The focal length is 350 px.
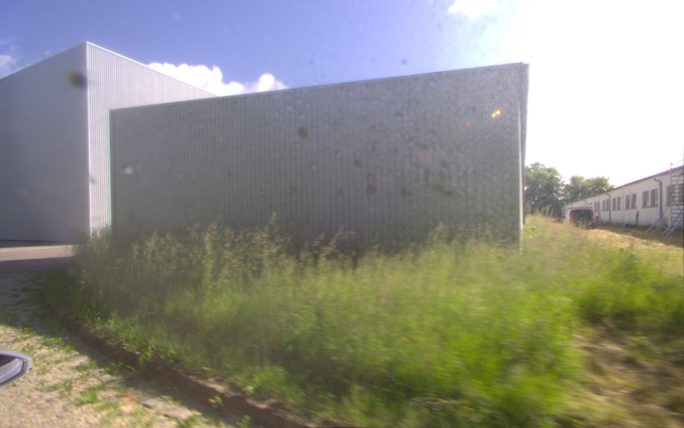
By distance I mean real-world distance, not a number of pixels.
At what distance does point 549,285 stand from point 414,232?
3.91 m

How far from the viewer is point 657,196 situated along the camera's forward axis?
29.0 metres

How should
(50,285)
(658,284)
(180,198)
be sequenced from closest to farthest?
(658,284) → (50,285) → (180,198)

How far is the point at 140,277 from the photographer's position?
556 cm

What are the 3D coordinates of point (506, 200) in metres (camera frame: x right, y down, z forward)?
(3.50, -0.40, 7.46)

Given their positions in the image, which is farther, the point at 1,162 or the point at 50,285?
the point at 1,162

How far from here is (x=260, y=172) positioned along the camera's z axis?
10443mm

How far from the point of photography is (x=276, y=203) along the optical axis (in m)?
10.2

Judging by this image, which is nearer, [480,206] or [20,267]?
[480,206]

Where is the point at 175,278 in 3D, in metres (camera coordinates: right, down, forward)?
(-2.71, 0.90, 5.67)

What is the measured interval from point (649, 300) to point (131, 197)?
589 inches

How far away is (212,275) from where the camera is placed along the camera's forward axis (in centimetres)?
484

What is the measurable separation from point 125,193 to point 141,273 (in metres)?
8.99

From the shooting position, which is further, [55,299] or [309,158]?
[309,158]

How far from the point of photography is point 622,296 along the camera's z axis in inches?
185

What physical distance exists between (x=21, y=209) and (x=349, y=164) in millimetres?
36403

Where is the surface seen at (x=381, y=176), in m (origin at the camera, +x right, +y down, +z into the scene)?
(0.97, -1.05, 8.71)

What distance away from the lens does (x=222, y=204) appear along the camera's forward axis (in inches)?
441

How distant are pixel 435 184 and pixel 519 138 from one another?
196cm

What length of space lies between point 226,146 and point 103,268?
5657mm

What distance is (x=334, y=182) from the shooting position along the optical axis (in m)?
9.30

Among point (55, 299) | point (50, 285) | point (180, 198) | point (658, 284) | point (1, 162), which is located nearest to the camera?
point (658, 284)

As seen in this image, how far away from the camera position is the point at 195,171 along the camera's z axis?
1168 cm
